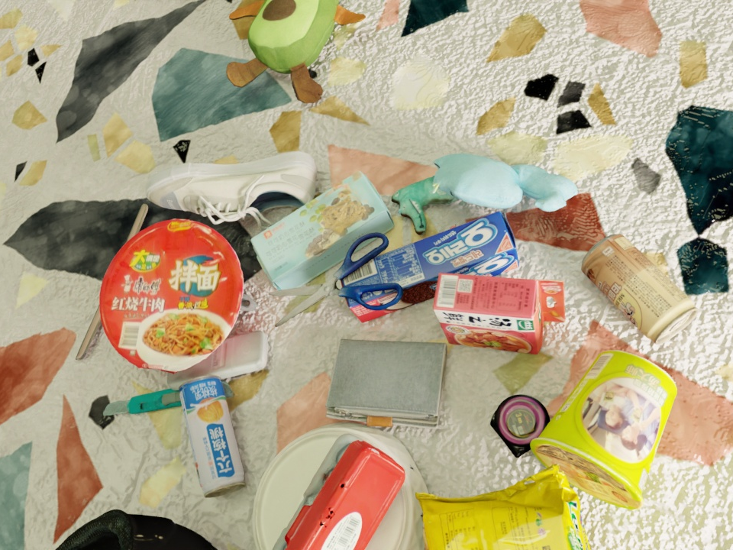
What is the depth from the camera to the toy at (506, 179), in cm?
82.6
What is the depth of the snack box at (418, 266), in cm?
83.1
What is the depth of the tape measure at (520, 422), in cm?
73.7
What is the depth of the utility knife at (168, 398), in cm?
89.9
